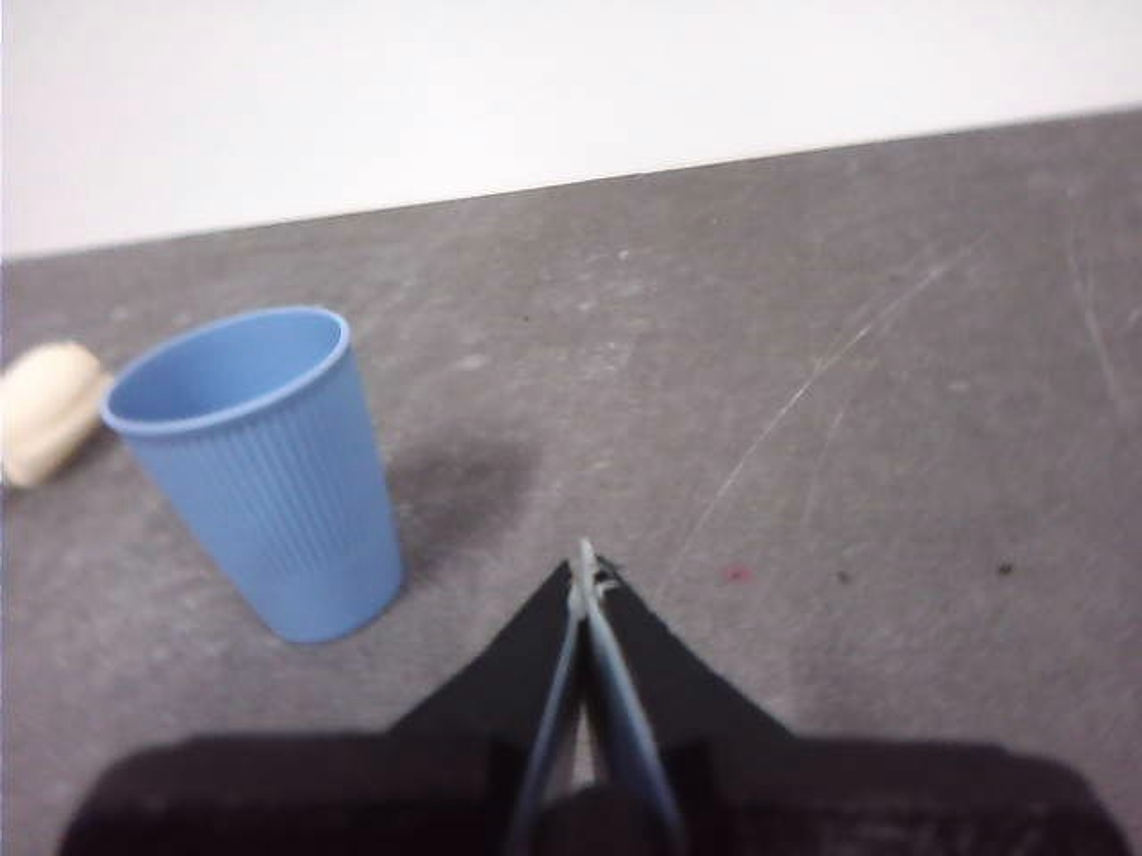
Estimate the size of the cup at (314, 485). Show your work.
Actual size: about 12.4 cm
Edge pixels: (194, 330), (397, 591)
Size in the image = sqrt((397 - 194)^2 + (591 - 330)^2) = 331 px
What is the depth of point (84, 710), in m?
0.298
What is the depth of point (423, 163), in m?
0.735
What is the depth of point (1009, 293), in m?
0.421
